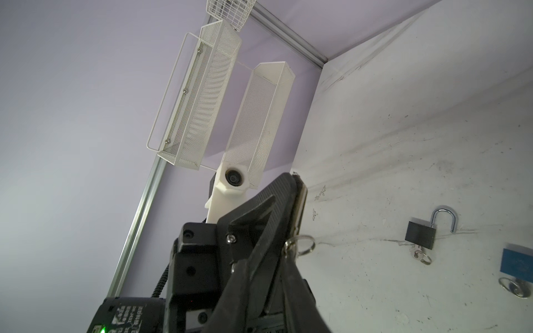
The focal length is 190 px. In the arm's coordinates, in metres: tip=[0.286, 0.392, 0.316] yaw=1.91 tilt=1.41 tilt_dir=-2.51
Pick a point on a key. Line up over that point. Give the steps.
Key: at (301, 202)
Where the gripper would land: (502, 311)
Error right in the image ≈ 0.021 m (as if seen from straight overhead; perspective puts the point's pixel left of the landing spot)
Error up in the image ≈ 0.029 m
Image right, in the arm's axes = (cos(yaw), sin(yaw)) = (cos(1.91), sin(1.91)) = (-0.333, 0.943)
Image up, in the arm's axes = (-sin(yaw), cos(yaw)) = (-0.943, -0.333)
Move = error right × image right + error up × image up = 0.021 × (-0.333, 0.943) + 0.029 × (-0.943, -0.333) = (-0.034, 0.010) m
Goal = tip + move = (0.286, 0.392) + (-0.034, 0.010) = (0.252, 0.402) m
Distance to move = √((-0.034)² + 0.010²) = 0.035 m
Already lined up (within 0.02 m)? 0.035 ≥ 0.02, so no
